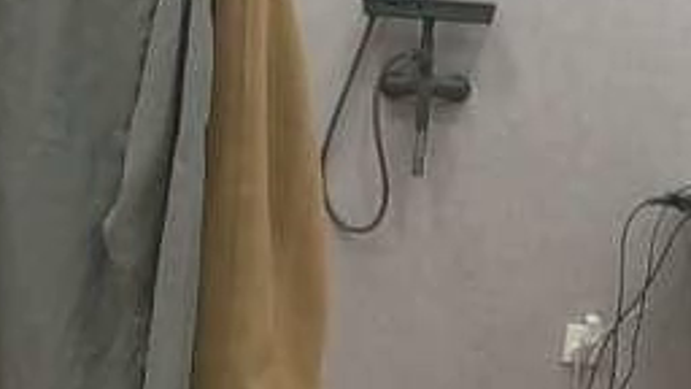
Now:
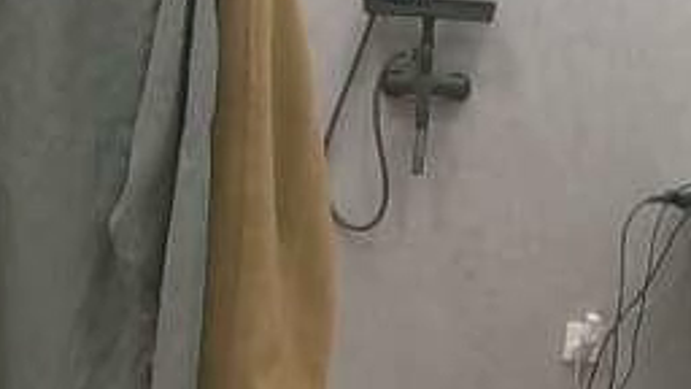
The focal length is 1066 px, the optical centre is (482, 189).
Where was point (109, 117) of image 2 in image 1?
[106, 119]
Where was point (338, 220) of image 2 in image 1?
[337, 221]
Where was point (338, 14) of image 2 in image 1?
[338, 16]
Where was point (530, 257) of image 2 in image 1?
[529, 259]
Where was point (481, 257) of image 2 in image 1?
[481, 259]
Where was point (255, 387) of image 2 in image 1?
out of view
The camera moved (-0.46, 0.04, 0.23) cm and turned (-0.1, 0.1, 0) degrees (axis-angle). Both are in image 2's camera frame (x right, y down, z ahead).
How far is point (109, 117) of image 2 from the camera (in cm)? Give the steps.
Same point in image 1: (106, 119)
Lens distortion: small
Corrected for the turn = (106, 119) rotated by (0.1, -0.1, 0) degrees = (104, 117)
Disparity in x = 104 - 109 = -5 px, too small to triangulate
Depth: about 85.6 cm
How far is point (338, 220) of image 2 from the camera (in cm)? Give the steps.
Same point in image 1: (337, 221)
Lens distortion: small
Corrected for the turn = (337, 221) rotated by (0.1, -0.1, 0) degrees = (335, 219)
Disparity in x = 335 - 338 = -3 px, too small to triangulate
Depth: about 233.3 cm
